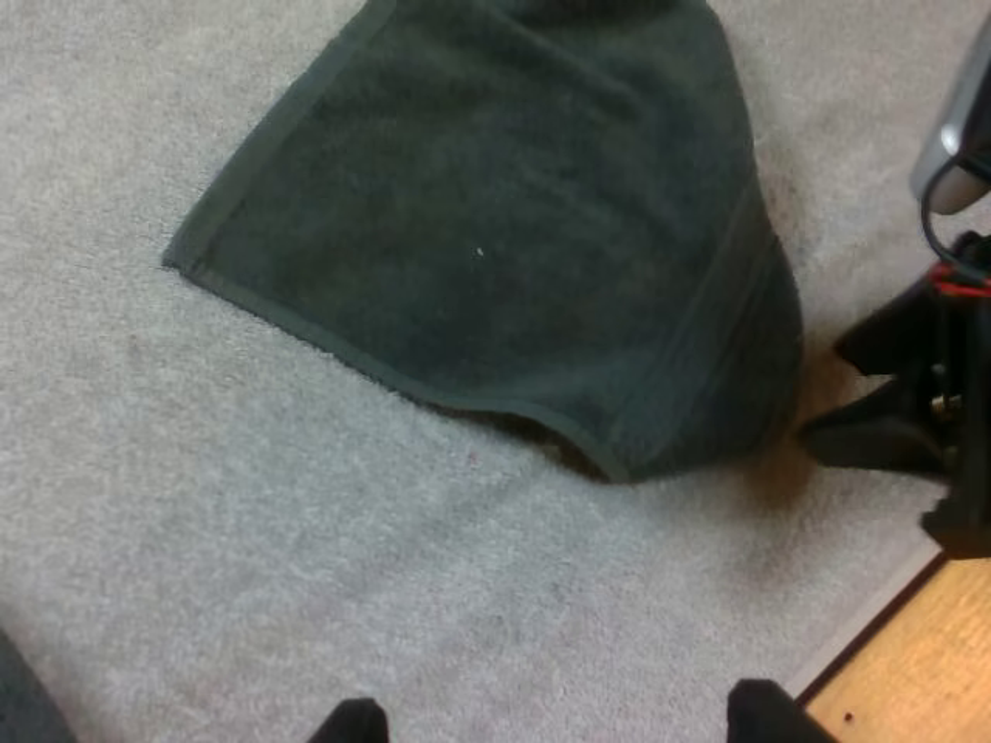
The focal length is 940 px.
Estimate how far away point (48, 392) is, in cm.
33.0
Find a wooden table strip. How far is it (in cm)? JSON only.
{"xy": [914, 667], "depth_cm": 39.7}
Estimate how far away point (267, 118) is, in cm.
38.3
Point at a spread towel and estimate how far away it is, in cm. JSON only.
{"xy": [496, 217], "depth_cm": 40.0}
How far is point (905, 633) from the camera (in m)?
0.401
